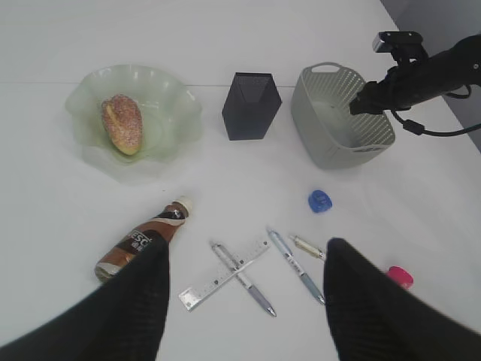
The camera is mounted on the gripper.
how far forward along the tool axis is the bottle relative to the finger tips

36.4 cm.

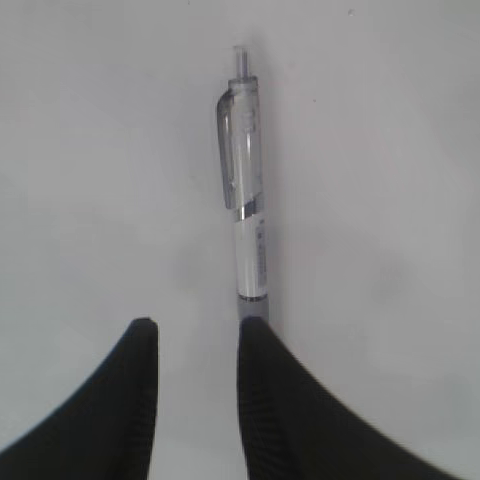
how far forward along the tool axis is the grey pen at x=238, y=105 relative to the finger tips

8.3 cm.

